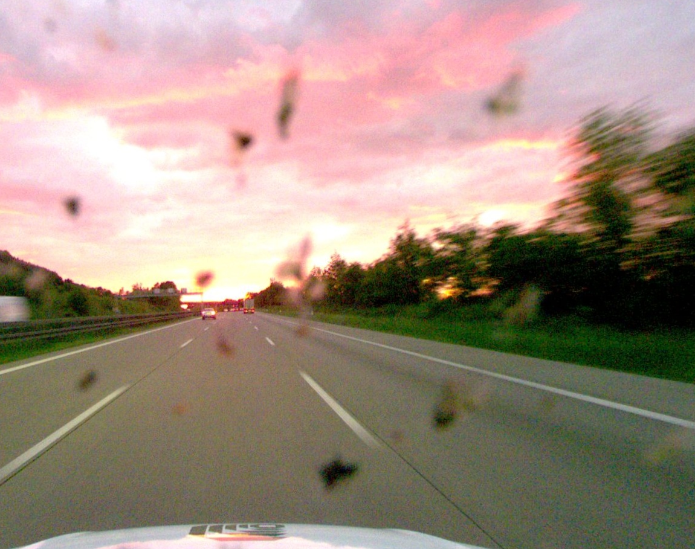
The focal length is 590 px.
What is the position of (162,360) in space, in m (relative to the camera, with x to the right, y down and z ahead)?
(-5.45, 2.50, 16.22)

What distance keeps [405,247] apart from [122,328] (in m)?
27.9

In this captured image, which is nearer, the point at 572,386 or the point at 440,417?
the point at 440,417

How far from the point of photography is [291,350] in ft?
66.3

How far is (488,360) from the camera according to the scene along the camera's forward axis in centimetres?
1640

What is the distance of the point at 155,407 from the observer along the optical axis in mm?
8406

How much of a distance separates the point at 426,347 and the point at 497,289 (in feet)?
62.8

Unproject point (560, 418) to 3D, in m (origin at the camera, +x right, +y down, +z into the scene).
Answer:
(2.65, 1.88, 8.30)

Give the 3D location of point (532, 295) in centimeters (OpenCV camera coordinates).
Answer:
(1008, 126, 3658)

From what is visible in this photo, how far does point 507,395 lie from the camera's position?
10349 mm

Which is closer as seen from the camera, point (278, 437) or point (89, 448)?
point (89, 448)

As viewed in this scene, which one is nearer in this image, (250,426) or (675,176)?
(250,426)

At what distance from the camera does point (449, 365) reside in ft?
50.2

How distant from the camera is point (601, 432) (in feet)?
24.6

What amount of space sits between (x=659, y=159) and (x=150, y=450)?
26.4 meters

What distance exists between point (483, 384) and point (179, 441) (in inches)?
269

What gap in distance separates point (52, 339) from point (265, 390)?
16627 mm

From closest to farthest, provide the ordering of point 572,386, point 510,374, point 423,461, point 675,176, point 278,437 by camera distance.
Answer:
point 423,461 < point 278,437 < point 572,386 < point 510,374 < point 675,176

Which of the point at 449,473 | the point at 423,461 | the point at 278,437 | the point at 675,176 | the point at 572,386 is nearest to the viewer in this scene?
the point at 449,473

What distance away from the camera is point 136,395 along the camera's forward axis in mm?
9663

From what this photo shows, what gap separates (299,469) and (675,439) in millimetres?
4272

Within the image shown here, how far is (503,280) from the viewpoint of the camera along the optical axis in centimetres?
3675

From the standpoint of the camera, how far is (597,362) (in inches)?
618
